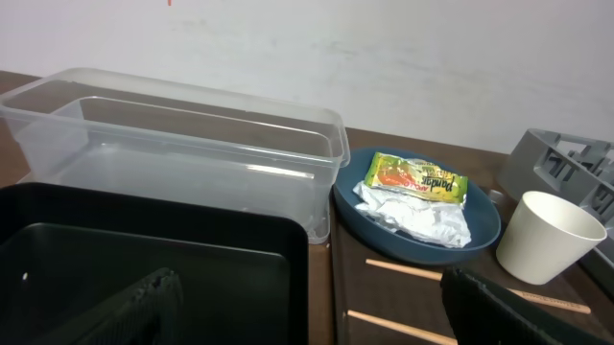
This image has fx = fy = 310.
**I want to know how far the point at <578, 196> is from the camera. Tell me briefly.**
The point at <578, 196> sits about 403 mm away.

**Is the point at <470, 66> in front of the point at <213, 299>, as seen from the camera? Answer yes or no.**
no

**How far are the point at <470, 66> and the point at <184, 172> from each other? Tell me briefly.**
Roughly 542 mm.

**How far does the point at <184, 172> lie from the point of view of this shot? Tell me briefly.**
I'd say 301 mm.

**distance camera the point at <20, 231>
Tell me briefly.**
282 mm or so.

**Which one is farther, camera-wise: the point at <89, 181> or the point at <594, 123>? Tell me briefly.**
That would be the point at <594, 123>.

